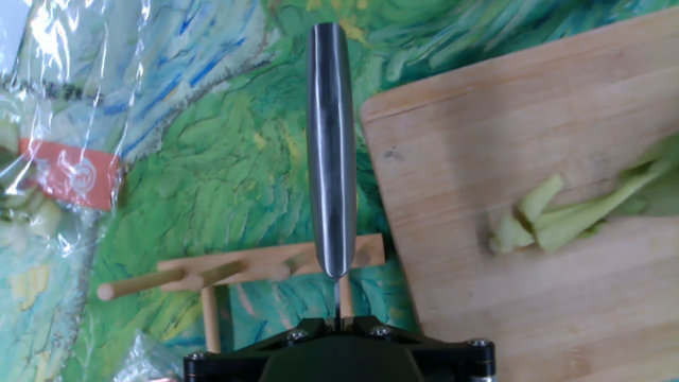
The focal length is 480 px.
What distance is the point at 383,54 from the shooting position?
345mm

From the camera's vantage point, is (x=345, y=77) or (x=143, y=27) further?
(x=143, y=27)

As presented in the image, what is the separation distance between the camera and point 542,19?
33.5 cm

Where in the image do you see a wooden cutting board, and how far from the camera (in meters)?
(479, 138), 0.326 meters

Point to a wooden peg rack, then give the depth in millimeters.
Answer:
[212, 281], 261 millimeters

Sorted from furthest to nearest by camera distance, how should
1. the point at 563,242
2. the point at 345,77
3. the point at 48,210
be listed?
the point at 48,210
the point at 563,242
the point at 345,77

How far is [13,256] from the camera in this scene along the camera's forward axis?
1.165ft

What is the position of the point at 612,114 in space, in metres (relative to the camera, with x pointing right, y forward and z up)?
(0.179, 0.321, 0.056)

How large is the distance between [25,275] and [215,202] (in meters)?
0.152

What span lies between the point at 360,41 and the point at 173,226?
19.1 cm

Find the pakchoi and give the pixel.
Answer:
(561, 212)

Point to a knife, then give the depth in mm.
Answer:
[331,138], 162 mm

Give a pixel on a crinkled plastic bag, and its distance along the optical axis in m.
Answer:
(64, 169), 0.353 m

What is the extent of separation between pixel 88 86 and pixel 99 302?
15.9 centimetres

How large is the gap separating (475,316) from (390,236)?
7.9 centimetres

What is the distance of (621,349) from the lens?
1.047ft

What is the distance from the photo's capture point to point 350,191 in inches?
6.57

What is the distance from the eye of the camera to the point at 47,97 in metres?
0.355

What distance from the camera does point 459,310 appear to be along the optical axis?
1.066ft

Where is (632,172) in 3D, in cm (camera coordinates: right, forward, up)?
(19.0, 31.6, 1.7)

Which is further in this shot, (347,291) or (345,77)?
(347,291)

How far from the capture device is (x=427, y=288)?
326 mm
